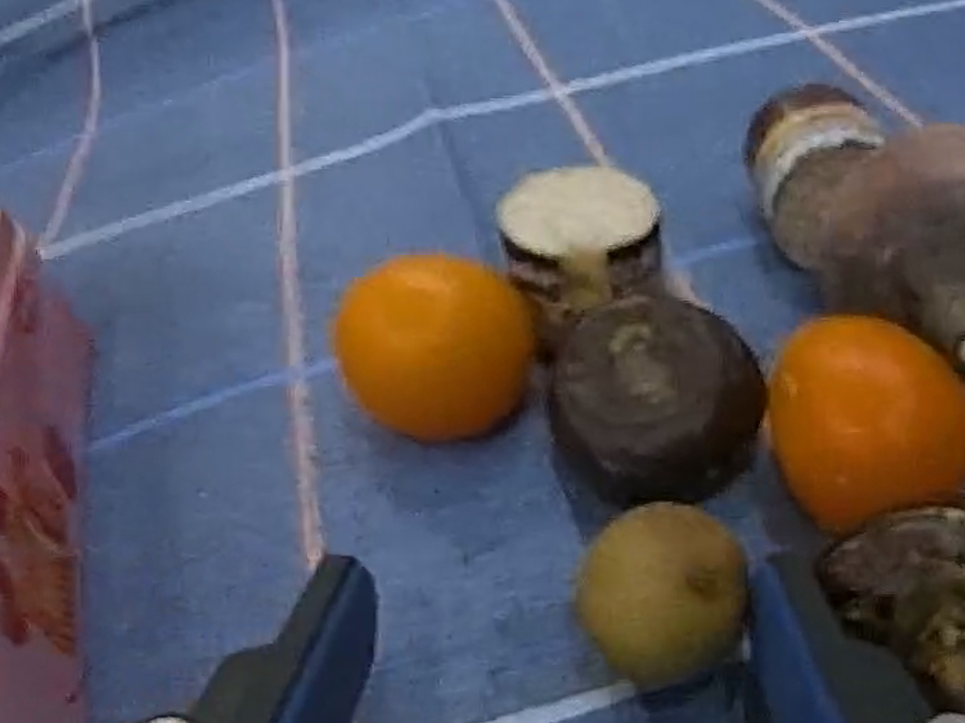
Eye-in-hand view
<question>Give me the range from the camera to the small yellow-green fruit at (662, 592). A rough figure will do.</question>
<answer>4 in.</answer>
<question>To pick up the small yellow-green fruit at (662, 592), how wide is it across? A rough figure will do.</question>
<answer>Around 1 in, I'd say.</answer>
